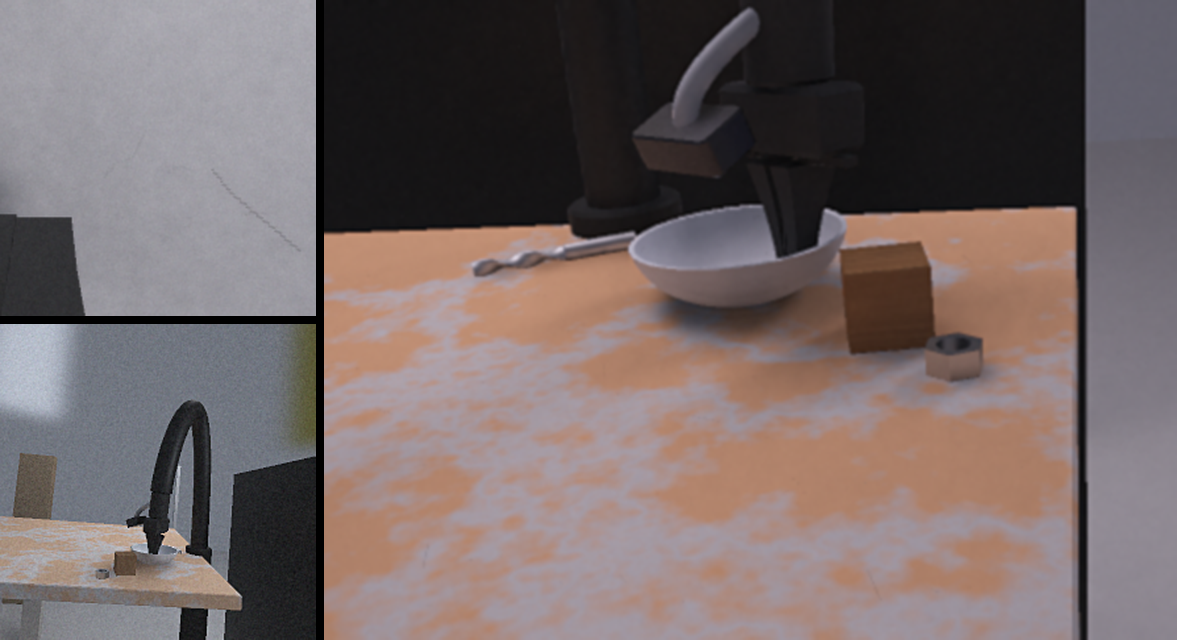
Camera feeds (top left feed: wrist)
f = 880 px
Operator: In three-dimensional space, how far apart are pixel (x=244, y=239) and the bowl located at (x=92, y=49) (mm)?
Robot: ~30 mm
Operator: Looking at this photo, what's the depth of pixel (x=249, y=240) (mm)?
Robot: ~107 mm
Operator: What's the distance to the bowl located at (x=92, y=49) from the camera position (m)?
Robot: ~0.095 m
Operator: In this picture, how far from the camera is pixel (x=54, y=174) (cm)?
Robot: ~10.1 cm
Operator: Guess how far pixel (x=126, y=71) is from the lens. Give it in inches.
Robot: ~3.8 in
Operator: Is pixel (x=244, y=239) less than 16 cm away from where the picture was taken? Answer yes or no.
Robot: yes
